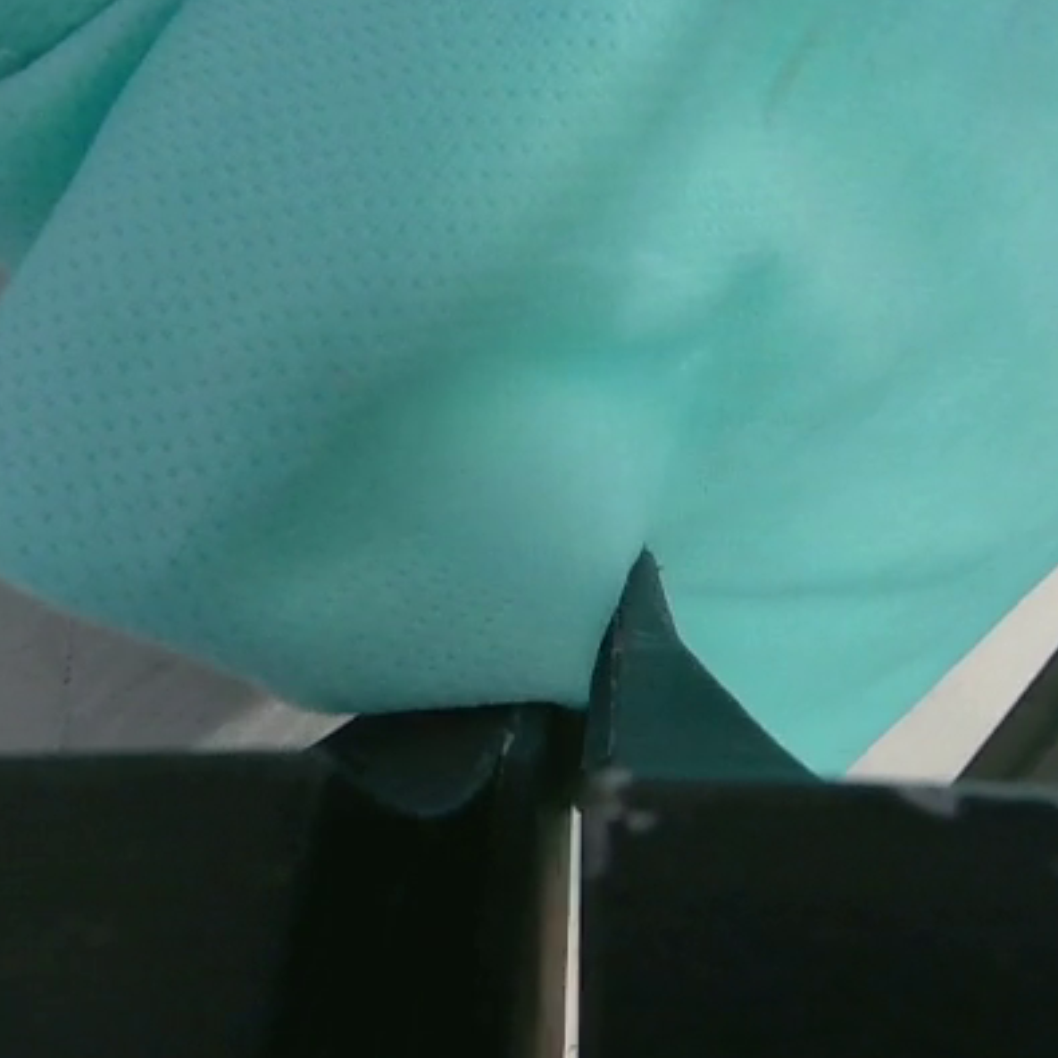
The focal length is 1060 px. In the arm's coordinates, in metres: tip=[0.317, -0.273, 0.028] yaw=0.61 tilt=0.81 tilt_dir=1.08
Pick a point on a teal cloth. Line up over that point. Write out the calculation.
Teal cloth: at (515, 191)
Going straight down, the gripper lands at: (591, 567)
Gap right in the image ≈ -0.020 m
Gap up in the image ≈ 0.063 m
Image right, in the arm's axes = (cos(yaw), sin(yaw)) = (cos(0.61), sin(0.61)) = (0.820, 0.573)
Image up, in the arm's axes = (-sin(yaw), cos(yaw)) = (-0.573, 0.820)
Move = gap right × image right + gap up × image up = -0.020 × (0.820, 0.573) + 0.063 × (-0.573, 0.820) = (-0.052, 0.040) m
Target = tip + move = (0.317, -0.273) + (-0.052, 0.040) = (0.265, -0.233) m
Distance to move = √((-0.052)² + 0.040²) = 0.066 m
Lined up already (within 0.02 m)? 0.066 ≥ 0.02, so no
